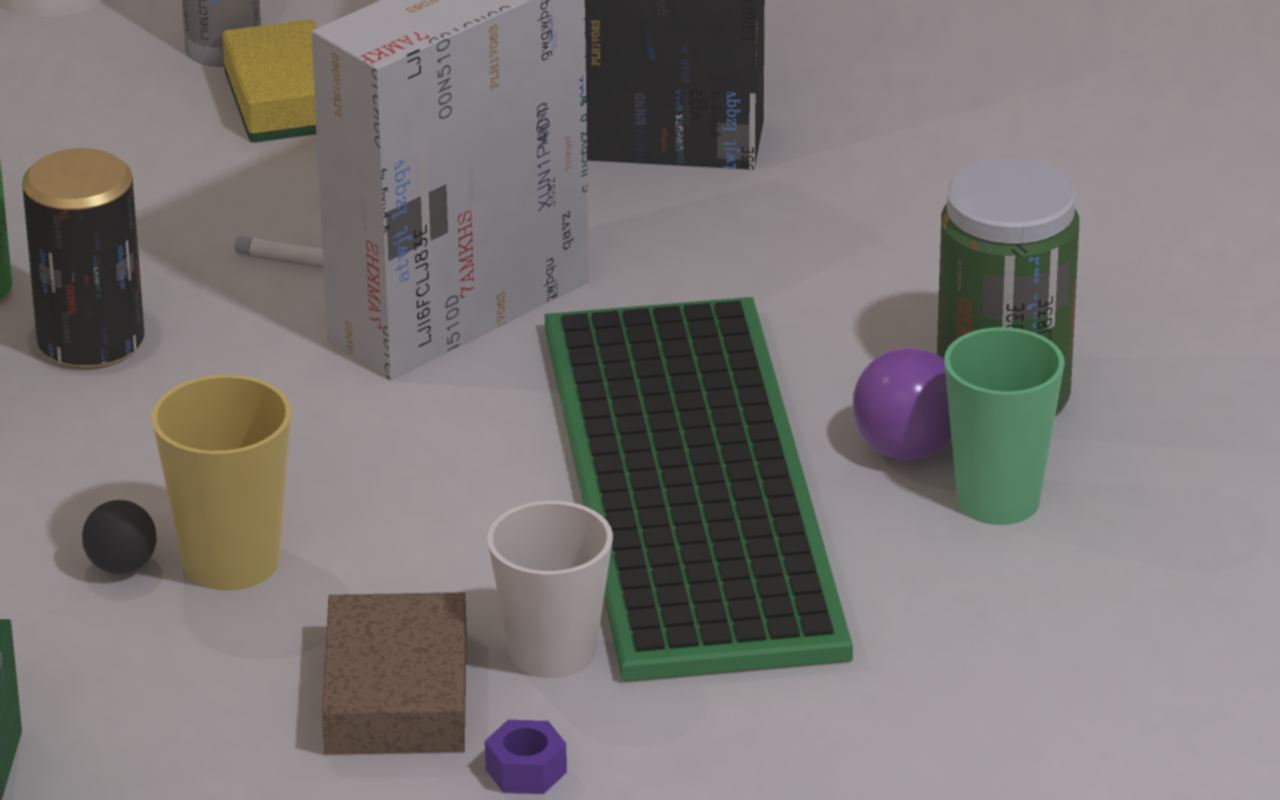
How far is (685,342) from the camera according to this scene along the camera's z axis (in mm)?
2981

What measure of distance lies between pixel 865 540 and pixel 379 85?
38.7 cm

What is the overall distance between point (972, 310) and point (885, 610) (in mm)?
208

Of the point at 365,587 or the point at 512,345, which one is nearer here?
the point at 365,587

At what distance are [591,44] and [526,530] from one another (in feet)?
1.635

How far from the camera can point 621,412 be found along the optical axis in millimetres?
2920

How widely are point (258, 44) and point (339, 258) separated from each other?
327mm

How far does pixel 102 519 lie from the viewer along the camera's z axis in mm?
2795

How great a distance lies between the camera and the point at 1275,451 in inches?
114.61

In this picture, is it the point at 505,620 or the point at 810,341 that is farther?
the point at 810,341

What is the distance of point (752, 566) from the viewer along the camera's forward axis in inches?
110.07

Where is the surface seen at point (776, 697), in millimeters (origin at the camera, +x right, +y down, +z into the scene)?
(76, 165, 2719)

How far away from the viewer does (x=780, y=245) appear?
122.11 inches

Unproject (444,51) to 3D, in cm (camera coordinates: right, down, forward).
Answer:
(-11.5, -20.5, 288.8)

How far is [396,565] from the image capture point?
2.824 meters

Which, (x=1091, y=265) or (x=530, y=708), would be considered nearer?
(x=530, y=708)

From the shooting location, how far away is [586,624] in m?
2.718
